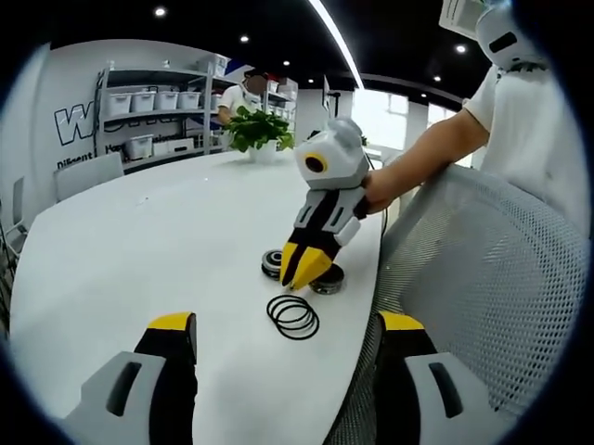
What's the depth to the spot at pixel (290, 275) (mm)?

220mm

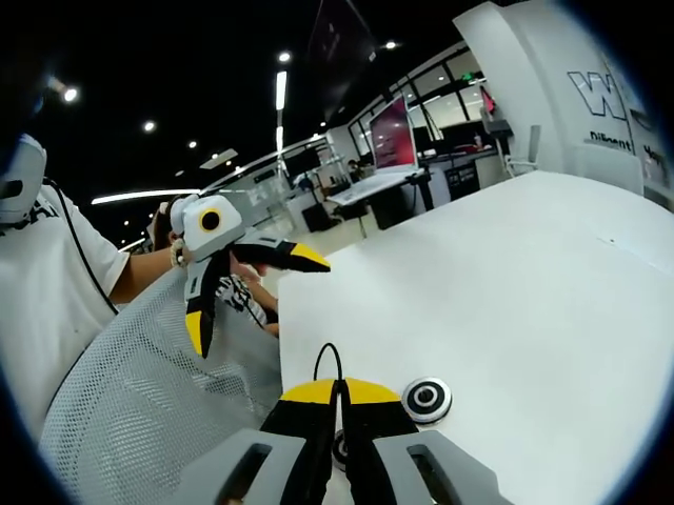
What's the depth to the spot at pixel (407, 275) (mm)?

341mm

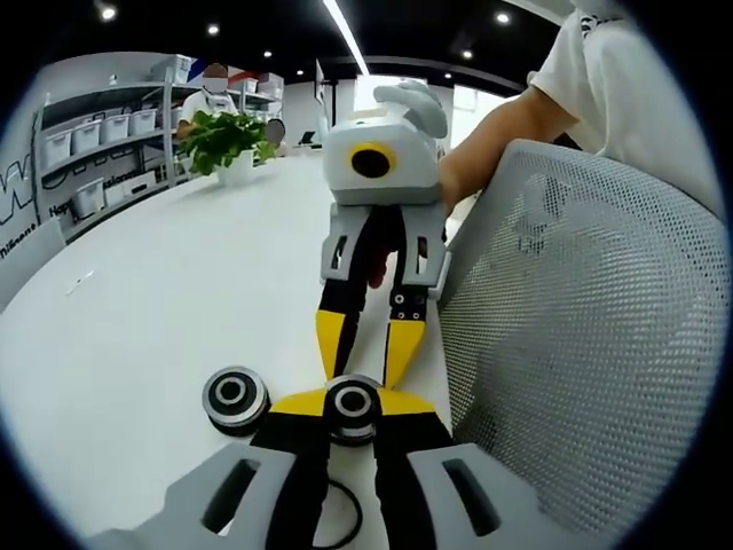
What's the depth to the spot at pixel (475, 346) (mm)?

184mm

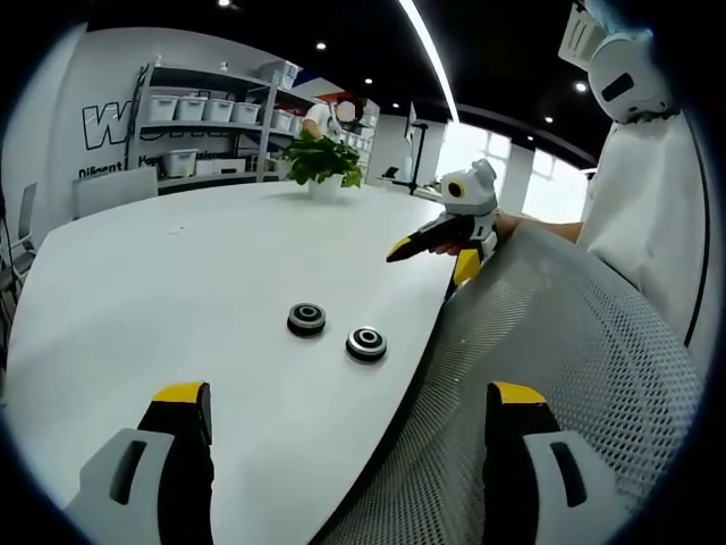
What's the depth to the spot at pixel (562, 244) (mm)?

203mm

